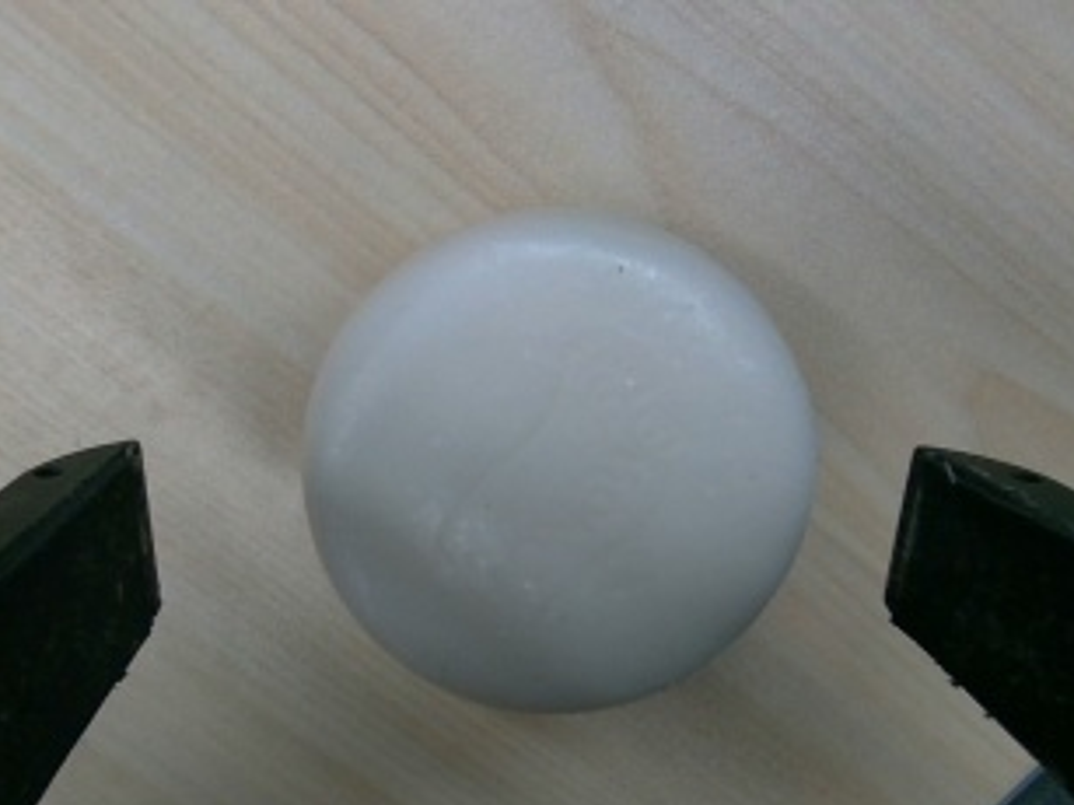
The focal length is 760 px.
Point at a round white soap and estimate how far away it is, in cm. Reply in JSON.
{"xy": [561, 425], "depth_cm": 9.1}
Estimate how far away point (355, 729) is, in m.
0.14
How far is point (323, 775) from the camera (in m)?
0.14
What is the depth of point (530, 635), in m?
0.09
